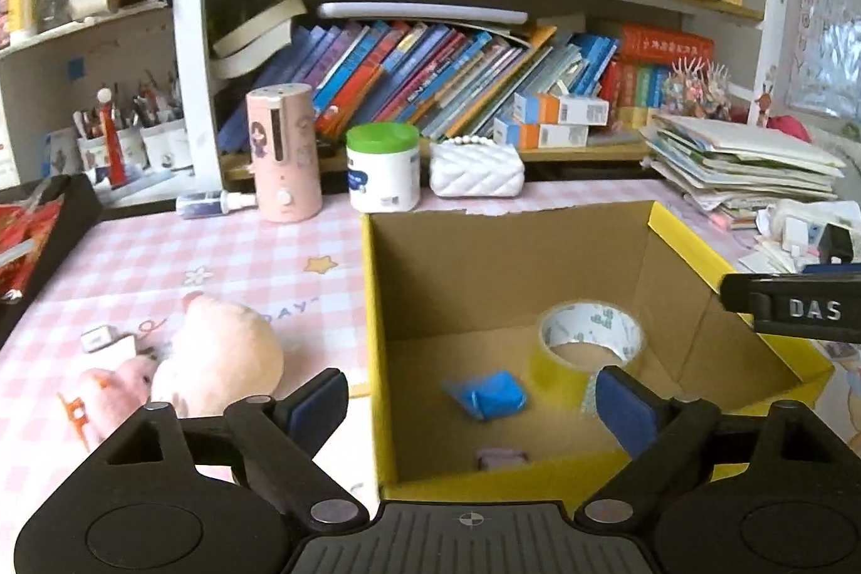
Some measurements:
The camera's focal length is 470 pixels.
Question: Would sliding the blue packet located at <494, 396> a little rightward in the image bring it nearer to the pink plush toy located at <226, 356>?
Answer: no

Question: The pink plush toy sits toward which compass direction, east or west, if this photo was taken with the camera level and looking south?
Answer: east

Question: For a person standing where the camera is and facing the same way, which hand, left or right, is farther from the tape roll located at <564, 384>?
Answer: left

